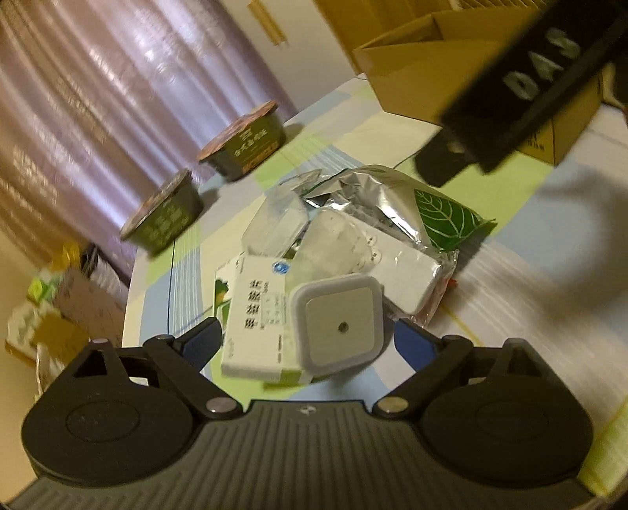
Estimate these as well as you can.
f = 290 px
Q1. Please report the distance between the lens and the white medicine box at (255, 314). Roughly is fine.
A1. 23 centimetres

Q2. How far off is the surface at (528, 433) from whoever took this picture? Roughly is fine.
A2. 4 centimetres

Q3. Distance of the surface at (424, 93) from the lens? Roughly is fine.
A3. 33 centimetres

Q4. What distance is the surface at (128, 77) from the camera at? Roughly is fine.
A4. 107 centimetres

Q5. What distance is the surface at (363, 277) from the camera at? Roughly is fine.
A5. 20 centimetres

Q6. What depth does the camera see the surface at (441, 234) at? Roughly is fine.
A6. 21 centimetres

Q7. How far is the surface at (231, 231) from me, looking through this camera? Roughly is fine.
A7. 46 centimetres

